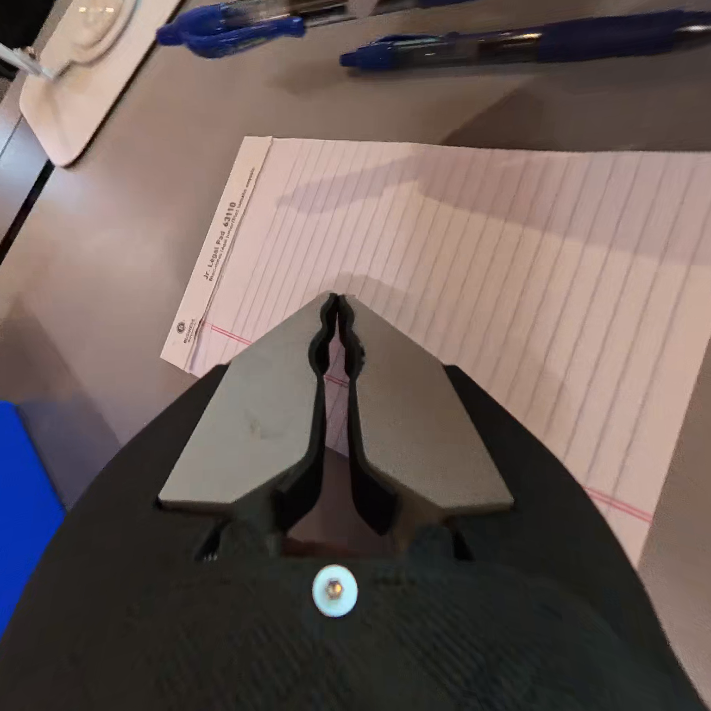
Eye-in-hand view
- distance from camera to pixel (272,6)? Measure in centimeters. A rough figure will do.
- 10 centimeters
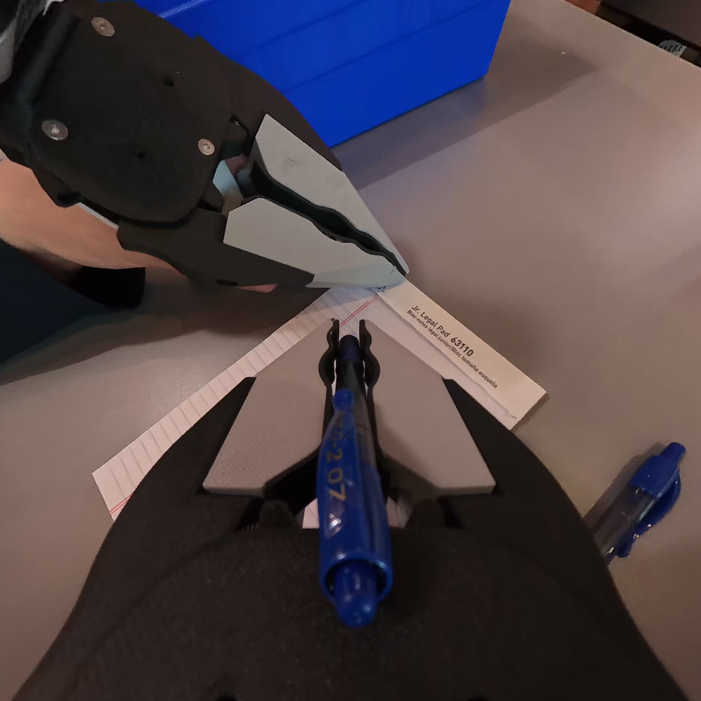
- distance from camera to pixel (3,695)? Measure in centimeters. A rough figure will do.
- 13 centimeters
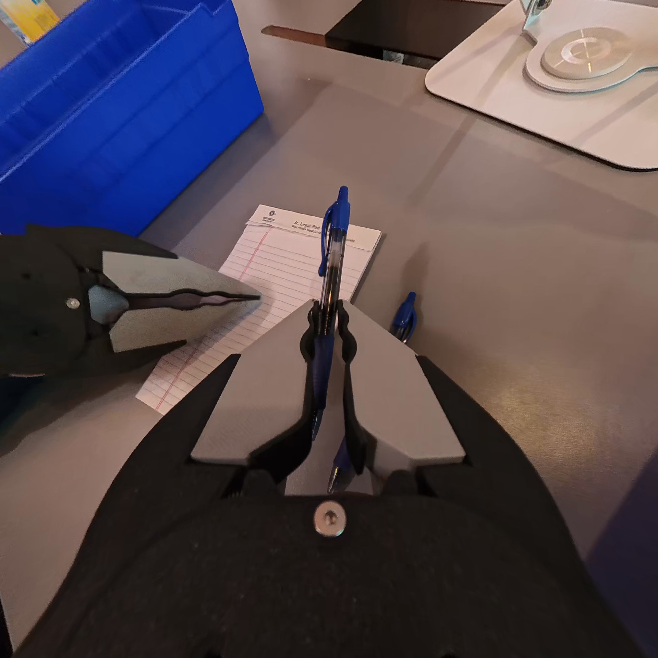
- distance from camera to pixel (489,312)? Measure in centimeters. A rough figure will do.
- 19 centimeters
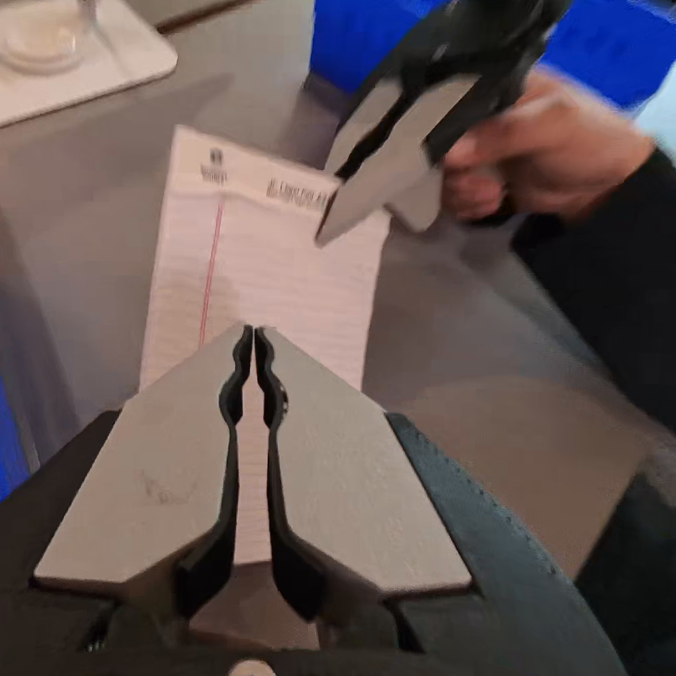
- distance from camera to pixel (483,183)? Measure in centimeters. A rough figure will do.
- 30 centimeters
